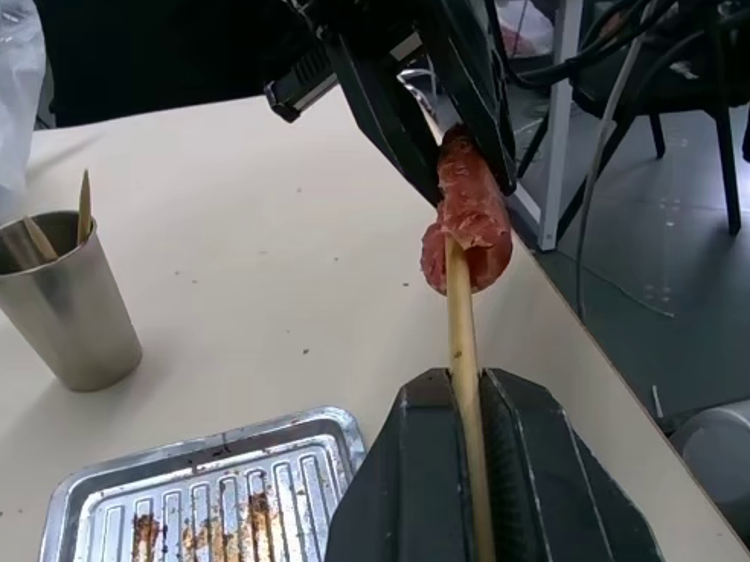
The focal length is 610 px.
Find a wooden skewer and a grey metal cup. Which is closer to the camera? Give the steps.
Wooden skewer: pixel (462, 340), depth ≈ 10.3 cm
Grey metal cup: pixel (55, 294), depth ≈ 30.0 cm
Compare the depths: 10.3 < 30.0
Closer: wooden skewer
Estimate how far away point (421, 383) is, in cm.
8.6
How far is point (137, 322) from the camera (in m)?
0.39
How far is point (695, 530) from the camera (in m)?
0.24
